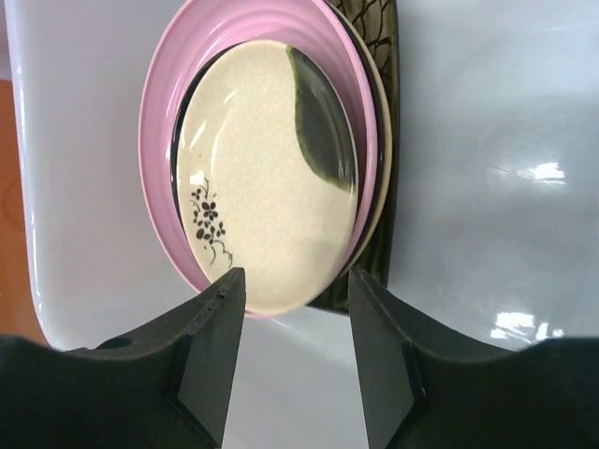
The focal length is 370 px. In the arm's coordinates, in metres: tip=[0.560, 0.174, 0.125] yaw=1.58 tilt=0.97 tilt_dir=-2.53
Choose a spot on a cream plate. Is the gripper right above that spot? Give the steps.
Cream plate: at (267, 167)
Spot straight below the gripper: (363, 255)
Error right in the image ≈ -0.055 m
Error up in the image ≈ 0.046 m
Image right, in the arm's axes = (cos(yaw), sin(yaw)) = (cos(1.58), sin(1.58)) = (-0.009, 1.000)
Image up, in the arm's axes = (-sin(yaw), cos(yaw)) = (-1.000, -0.009)
Move = error right * image right + error up * image up = -0.055 * (-0.009, 1.000) + 0.046 * (-1.000, -0.009) = (-0.046, -0.055) m
Target = tip + move = (0.560, 0.174) + (-0.046, -0.055) = (0.514, 0.119) m
Length of the move = sqrt((-0.046)^2 + (-0.055)^2) = 0.072 m
Lined up (within 0.02 m)? 0.072 >= 0.02, so no
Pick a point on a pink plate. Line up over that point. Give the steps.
Pink plate: at (204, 27)
Spot straight below the gripper: (363, 255)
Error right in the image ≈ -0.106 m
Error up in the image ≈ 0.133 m
Image right, in the arm's axes = (cos(yaw), sin(yaw)) = (cos(1.58), sin(1.58)) = (-0.009, 1.000)
Image up, in the arm's axes = (-sin(yaw), cos(yaw)) = (-1.000, -0.009)
Move = error right * image right + error up * image up = -0.106 * (-0.009, 1.000) + 0.133 * (-1.000, -0.009) = (-0.132, -0.107) m
Target = tip + move = (0.560, 0.174) + (-0.132, -0.107) = (0.428, 0.067) m
Length of the move = sqrt((-0.132)^2 + (-0.107)^2) = 0.170 m
Lined up to begin with (within 0.02 m)? 0.170 >= 0.02, so no
